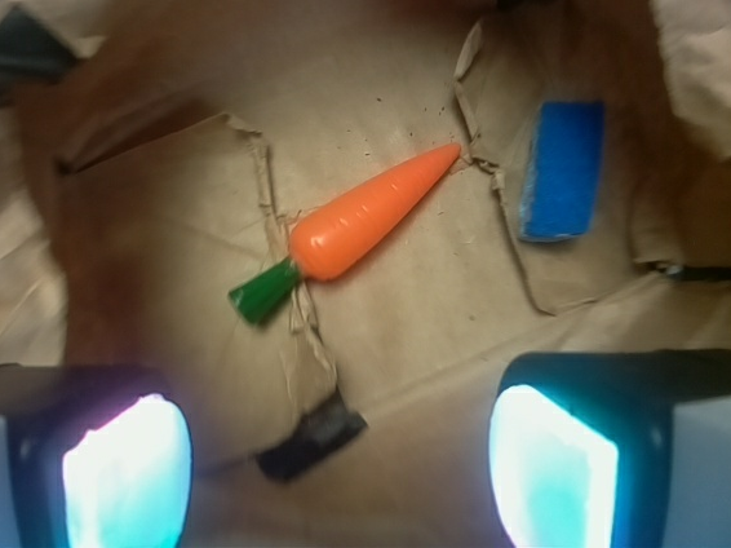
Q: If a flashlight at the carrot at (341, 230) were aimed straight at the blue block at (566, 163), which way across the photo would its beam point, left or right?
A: Right.
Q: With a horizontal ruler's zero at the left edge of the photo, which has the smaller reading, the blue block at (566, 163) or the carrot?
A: The carrot.
